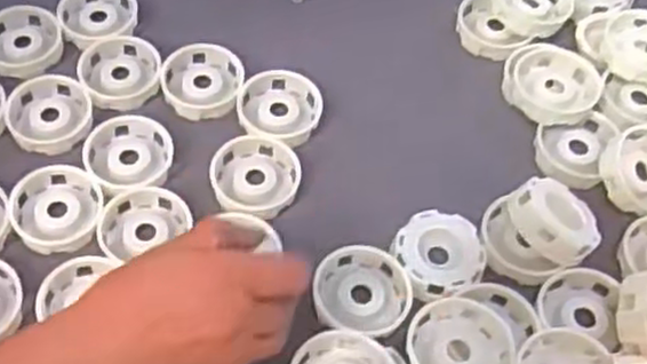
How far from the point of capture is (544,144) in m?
0.628

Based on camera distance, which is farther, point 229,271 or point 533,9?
point 533,9

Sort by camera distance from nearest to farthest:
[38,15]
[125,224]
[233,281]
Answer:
[233,281]
[125,224]
[38,15]

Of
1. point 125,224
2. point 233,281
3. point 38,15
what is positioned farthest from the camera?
point 38,15

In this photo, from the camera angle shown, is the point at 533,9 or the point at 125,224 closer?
the point at 125,224

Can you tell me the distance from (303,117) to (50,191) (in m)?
0.188

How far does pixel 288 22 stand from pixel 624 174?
27.8 centimetres

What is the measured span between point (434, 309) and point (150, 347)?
0.198 metres

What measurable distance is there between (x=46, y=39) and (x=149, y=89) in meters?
0.098

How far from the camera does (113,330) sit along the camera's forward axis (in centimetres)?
40.0

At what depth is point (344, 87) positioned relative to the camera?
0.643 meters

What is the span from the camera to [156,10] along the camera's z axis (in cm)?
66.3

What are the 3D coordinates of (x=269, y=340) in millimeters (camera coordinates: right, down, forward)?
(-28, 82, 434)

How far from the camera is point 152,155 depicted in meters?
0.591

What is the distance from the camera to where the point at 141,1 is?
0.671 metres

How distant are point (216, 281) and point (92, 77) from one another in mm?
277

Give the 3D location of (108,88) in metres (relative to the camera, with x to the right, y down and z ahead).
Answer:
(-0.162, -0.070, 0.622)

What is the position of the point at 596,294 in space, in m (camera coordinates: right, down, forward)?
(0.176, 0.073, 0.564)

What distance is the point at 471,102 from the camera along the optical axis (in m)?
0.649

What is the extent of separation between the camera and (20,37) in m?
0.635

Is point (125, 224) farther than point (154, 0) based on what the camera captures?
No

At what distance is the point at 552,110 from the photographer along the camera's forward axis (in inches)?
24.19

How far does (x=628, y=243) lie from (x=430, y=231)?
0.141 m
